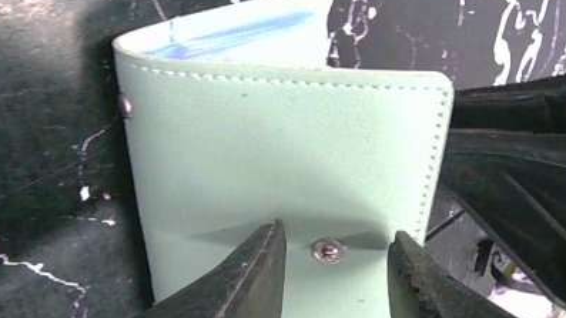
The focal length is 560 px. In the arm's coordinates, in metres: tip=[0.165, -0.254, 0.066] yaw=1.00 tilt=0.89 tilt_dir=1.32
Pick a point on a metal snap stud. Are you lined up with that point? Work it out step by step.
Metal snap stud: pixel (330, 251)
Where the gripper would land if lowered straight down: (325, 232)
Offset right in the image ~ 0.001 m
Offset up in the image ~ -0.007 m
Image right, in the arm's axes = (cos(yaw), sin(yaw)) = (cos(1.00), sin(1.00)) = (0.540, 0.841)
Image up, in the arm's axes = (-sin(yaw), cos(yaw)) = (-0.841, 0.540)
Move = offset right * image right + offset up * image up = 0.001 * (0.540, 0.841) + (-0.007) * (-0.841, 0.540) = (0.006, -0.003) m
Target = tip + move = (0.165, -0.254) + (0.006, -0.003) = (0.171, -0.257) m
Length of the move = sqrt(0.006**2 + (-0.003)**2) = 0.007 m
Lined up (within 0.02 m)? 0.007 < 0.02, so yes
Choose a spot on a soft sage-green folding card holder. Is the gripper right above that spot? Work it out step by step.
Soft sage-green folding card holder: pixel (330, 151)
Where the gripper would land if lowered straight down: (325, 232)
Offset right in the image ~ 0.003 m
Offset up in the image ~ 0.025 m
Image right, in the arm's axes = (cos(yaw), sin(yaw)) = (cos(1.00), sin(1.00)) = (0.540, 0.841)
Image up, in the arm's axes = (-sin(yaw), cos(yaw)) = (-0.841, 0.540)
Move = offset right * image right + offset up * image up = 0.003 * (0.540, 0.841) + 0.025 * (-0.841, 0.540) = (-0.019, 0.016) m
Target = tip + move = (0.165, -0.254) + (-0.019, 0.016) = (0.146, -0.238) m
Length of the move = sqrt((-0.019)**2 + 0.016**2) = 0.025 m
Lined up (within 0.02 m)? 0.025 >= 0.02, so no
